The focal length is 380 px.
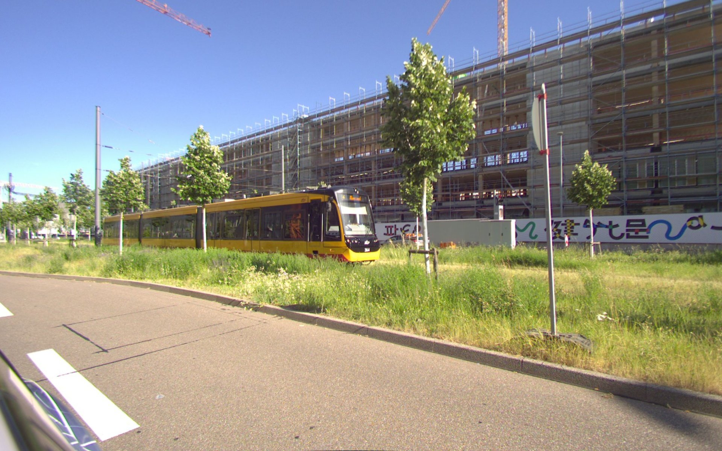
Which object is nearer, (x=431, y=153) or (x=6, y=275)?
(x=431, y=153)

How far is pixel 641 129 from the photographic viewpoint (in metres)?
38.5

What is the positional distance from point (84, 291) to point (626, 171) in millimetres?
41499

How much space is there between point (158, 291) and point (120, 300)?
38.5 inches

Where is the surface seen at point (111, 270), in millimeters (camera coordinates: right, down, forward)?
(-7453, 1381, 11445)

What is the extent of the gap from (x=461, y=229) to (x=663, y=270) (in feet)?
84.3

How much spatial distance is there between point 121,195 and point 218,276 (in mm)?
14805

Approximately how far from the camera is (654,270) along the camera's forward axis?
1318 centimetres

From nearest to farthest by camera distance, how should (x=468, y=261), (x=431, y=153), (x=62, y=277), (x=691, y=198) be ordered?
(x=431, y=153) → (x=62, y=277) → (x=468, y=261) → (x=691, y=198)

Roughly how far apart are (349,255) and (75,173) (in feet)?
79.8

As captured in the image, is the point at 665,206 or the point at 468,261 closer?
the point at 468,261

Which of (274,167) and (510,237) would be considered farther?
(274,167)

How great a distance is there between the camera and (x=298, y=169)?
6129 centimetres

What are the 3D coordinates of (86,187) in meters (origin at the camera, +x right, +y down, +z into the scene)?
(-20.05, -2.69, 27.96)

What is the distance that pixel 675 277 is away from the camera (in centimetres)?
1192

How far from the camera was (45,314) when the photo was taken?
6912 millimetres

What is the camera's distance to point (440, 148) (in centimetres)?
751

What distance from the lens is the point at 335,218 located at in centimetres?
1721

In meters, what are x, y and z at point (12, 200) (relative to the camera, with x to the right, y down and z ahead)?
(-43.53, -2.95, 47.69)

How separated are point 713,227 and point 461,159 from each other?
26.9 m

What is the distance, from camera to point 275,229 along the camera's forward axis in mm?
17614

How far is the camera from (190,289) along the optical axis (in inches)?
343

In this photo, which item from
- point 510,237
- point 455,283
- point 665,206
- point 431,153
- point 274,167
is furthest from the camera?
point 274,167
